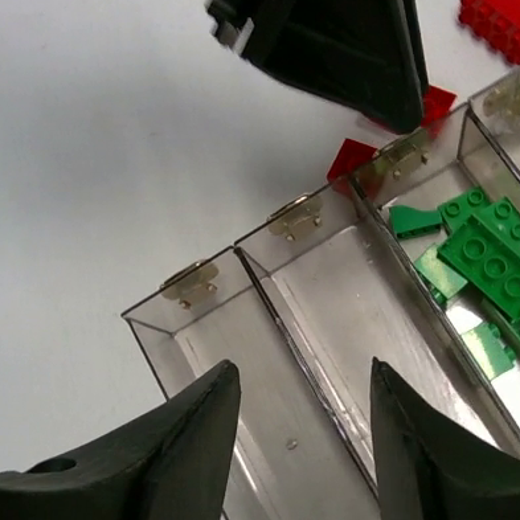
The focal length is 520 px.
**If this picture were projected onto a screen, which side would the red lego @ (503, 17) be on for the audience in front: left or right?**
right

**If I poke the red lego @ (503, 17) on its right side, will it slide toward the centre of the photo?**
yes

